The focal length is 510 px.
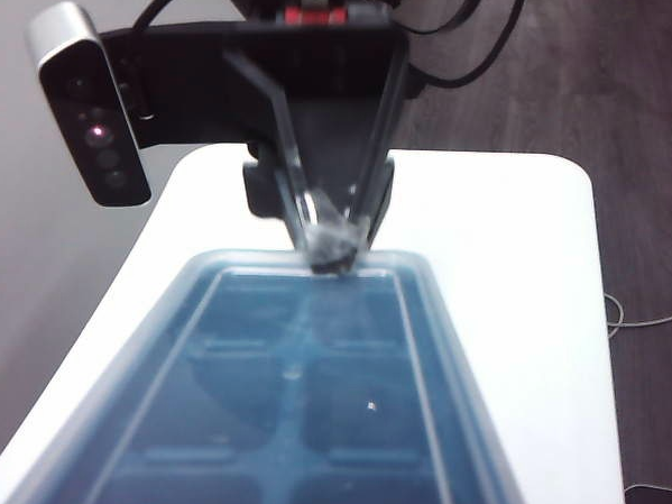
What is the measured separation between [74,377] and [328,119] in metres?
0.38

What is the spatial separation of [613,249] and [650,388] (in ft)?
1.27

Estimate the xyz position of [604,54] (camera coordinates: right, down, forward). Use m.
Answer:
(1.051, -0.774, 1.993)

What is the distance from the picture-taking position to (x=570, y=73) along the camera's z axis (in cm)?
193.4

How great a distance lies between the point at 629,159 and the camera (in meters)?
1.58

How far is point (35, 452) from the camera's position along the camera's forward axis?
39.1 centimetres

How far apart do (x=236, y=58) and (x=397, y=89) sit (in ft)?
0.19

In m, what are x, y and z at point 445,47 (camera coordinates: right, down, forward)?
(0.460, -0.856, 2.132)

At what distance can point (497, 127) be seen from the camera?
70.11 inches

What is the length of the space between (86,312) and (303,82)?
2.888ft

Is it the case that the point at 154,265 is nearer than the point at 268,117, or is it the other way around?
the point at 268,117

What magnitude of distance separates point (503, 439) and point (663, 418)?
0.99 m

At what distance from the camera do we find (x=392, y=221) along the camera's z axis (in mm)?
505

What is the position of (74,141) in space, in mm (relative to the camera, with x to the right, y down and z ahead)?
(-98, -41, 193)

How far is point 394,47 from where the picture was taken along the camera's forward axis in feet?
0.54

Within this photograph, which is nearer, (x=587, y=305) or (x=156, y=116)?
(x=156, y=116)

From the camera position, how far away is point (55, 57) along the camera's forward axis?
171 mm

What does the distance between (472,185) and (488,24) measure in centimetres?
200.1

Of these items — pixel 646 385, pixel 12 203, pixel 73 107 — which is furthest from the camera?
pixel 646 385

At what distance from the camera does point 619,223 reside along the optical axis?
1.43 meters

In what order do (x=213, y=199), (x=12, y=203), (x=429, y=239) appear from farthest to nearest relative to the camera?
1. (x=12, y=203)
2. (x=213, y=199)
3. (x=429, y=239)

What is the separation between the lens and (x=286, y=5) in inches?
6.60

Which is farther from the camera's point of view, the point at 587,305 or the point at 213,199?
the point at 213,199
